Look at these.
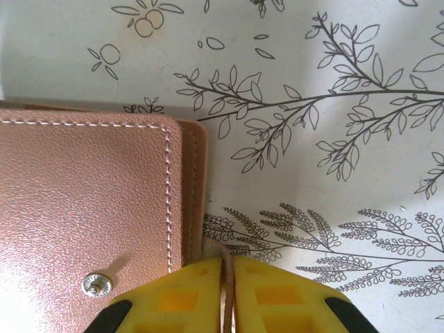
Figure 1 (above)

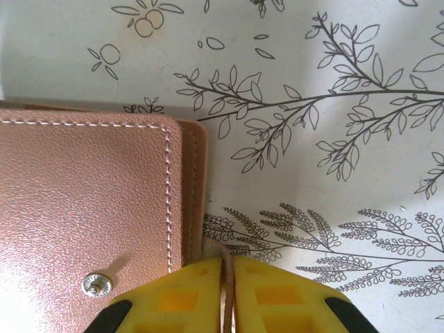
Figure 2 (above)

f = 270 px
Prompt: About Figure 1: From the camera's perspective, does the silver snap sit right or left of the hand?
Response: left

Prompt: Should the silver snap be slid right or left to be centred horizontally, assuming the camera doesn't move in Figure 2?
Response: right

